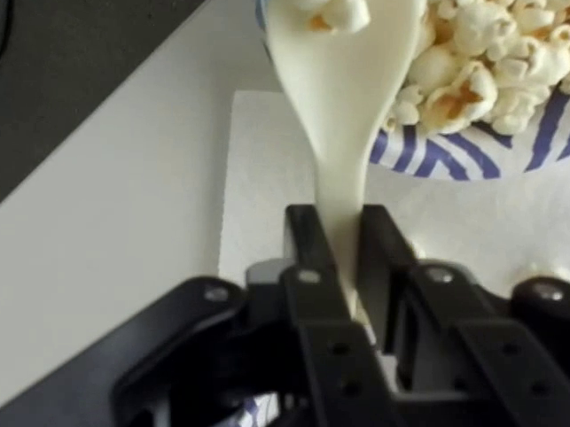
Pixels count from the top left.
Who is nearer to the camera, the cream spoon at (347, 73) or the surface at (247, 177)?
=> the cream spoon at (347, 73)
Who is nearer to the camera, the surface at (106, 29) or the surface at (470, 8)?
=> the surface at (470, 8)
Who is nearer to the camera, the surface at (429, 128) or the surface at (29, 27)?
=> the surface at (429, 128)
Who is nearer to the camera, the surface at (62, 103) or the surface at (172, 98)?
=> the surface at (172, 98)
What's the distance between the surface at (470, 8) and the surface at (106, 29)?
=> roughly 0.903 m
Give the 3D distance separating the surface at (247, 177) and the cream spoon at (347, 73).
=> roughly 0.114 m
